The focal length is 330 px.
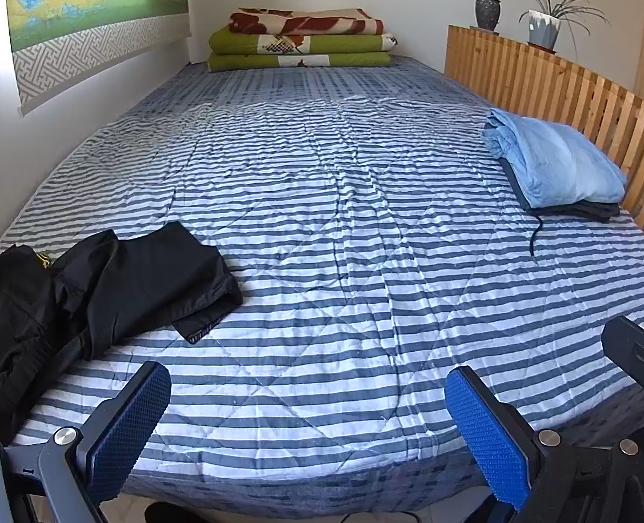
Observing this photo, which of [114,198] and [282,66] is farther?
[282,66]

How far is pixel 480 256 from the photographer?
1.393ft

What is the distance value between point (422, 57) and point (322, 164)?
173.7cm

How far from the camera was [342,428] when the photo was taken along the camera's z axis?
26.4 centimetres

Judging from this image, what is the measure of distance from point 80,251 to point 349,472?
0.416 meters

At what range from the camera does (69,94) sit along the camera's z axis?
65.9 centimetres

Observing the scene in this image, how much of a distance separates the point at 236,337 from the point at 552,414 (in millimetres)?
346

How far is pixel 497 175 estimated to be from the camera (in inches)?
23.66

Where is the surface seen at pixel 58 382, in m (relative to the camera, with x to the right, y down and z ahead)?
(-0.297, 0.139, 0.270)

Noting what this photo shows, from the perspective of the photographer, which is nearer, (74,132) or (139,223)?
(139,223)

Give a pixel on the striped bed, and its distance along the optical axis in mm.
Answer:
(334, 234), 459 mm

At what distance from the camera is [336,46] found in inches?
56.64

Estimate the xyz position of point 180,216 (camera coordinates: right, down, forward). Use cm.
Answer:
(-22.4, -7.2, 49.2)

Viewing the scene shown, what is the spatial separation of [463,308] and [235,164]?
1.591 ft

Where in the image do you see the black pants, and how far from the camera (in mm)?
(80, 309), 317 mm

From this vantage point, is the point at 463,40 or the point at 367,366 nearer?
the point at 367,366

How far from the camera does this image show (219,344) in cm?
32.7

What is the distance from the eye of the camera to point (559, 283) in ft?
1.268

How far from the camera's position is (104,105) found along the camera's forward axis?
0.841m
